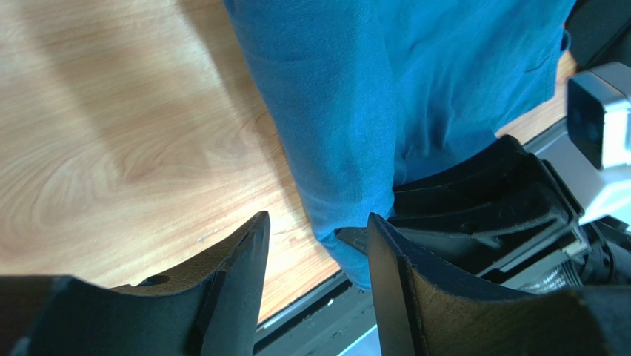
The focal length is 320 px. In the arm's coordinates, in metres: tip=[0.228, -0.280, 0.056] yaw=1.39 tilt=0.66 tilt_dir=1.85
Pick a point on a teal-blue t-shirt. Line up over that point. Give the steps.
Teal-blue t-shirt: at (382, 76)
Where the gripper would land: (265, 168)
Error right in the picture ~ 0.037 m
Error up in the picture ~ 0.060 m
Picture right, in the arm's axes = (cos(yaw), sin(yaw)) = (cos(1.39), sin(1.39)) = (0.180, 0.984)
Picture up, in the arm's axes = (-sin(yaw), cos(yaw)) = (-0.984, 0.180)
Move = error right * picture right + error up * picture up = 0.037 * (0.180, 0.984) + 0.060 * (-0.984, 0.180) = (-0.052, 0.047) m
Goal = tip + move = (0.228, -0.280) + (-0.052, 0.047) = (0.176, -0.233) m
Length of the move = sqrt((-0.052)**2 + 0.047**2) = 0.070 m
Already lined up (within 0.02 m)? 0.070 >= 0.02, so no
